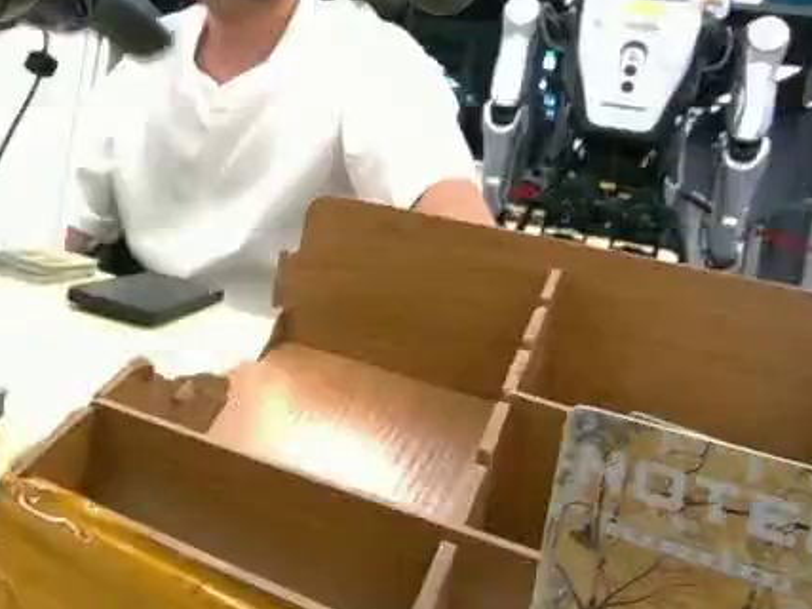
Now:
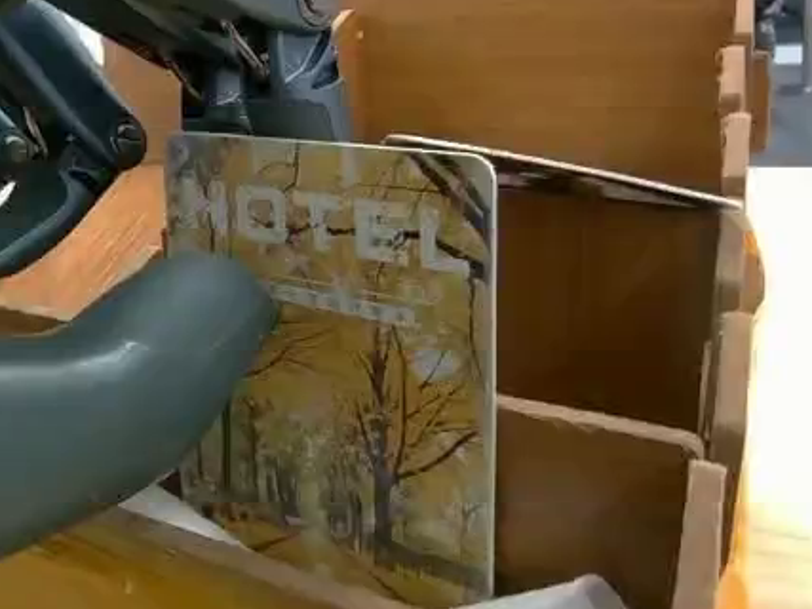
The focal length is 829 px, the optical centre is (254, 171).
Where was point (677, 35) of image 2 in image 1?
out of view
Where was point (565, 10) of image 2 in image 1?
[748, 321]
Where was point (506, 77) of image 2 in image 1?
[682, 362]
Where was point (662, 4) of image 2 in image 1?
out of view
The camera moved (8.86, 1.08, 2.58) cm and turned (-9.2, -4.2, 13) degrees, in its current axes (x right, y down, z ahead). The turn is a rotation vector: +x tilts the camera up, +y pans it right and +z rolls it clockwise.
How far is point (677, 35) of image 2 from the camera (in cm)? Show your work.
In image 1: out of view, so can't triangulate
Depth ≈ 20.0 cm
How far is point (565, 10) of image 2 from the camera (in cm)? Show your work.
In image 1: (748, 321)
Lens distortion: small
Without the rotation = (748, 321) rotated by (9.2, 4.2, -13) degrees = (838, 65)
Parallax in x = 838 - 565 = 273 px
Pixels from centre = 838 - 254 = 584 px
Depth = (focal length * move right - pixels from centre * move ahead) / parallax = (829 * 8.86 - 584 * 2.58) / 273 = (7344.94 - 1506.72) / 273 = 5838.22 / 273 = 21.4 cm
